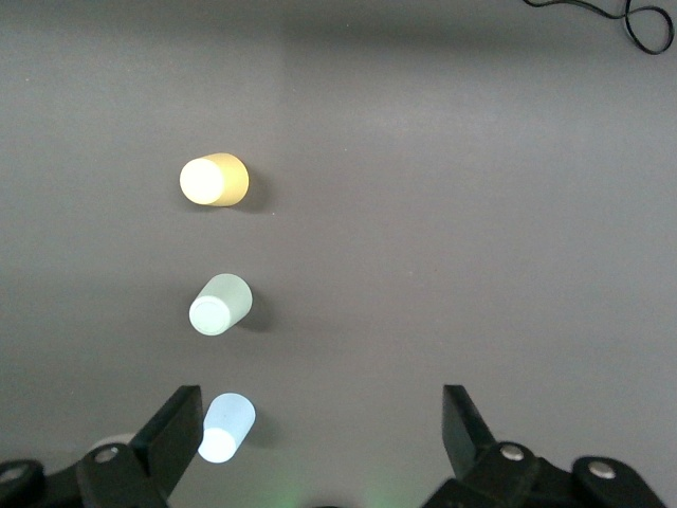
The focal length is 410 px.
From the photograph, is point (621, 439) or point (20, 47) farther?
point (621, 439)

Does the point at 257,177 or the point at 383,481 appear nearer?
the point at 257,177

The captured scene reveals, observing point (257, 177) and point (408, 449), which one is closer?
point (257, 177)

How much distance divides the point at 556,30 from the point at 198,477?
881mm

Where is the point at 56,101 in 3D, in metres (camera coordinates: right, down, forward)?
(-0.402, -0.218, 0.572)

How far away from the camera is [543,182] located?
584 millimetres

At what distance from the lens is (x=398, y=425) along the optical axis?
0.670 metres

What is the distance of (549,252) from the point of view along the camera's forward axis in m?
0.606

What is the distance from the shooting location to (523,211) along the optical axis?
23.36 inches

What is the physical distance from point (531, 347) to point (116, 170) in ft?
2.233

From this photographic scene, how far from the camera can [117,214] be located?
604 millimetres

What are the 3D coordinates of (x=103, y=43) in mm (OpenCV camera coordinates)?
(-326, -290, 555)

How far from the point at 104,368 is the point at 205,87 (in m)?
0.469

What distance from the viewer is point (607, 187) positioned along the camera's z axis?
0.585 m

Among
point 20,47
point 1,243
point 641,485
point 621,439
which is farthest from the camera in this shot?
point 621,439

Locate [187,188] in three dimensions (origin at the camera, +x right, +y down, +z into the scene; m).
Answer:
(-0.194, -0.084, 0.515)

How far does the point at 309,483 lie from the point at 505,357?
391 mm

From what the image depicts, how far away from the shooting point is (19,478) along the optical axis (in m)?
0.096

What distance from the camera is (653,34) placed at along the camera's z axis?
0.541 meters

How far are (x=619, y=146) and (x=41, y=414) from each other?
3.249ft

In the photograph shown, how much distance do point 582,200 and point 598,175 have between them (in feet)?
0.133

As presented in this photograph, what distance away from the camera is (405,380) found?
25.69 inches

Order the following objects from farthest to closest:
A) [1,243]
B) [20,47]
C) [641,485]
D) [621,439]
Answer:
[621,439] > [1,243] > [20,47] > [641,485]
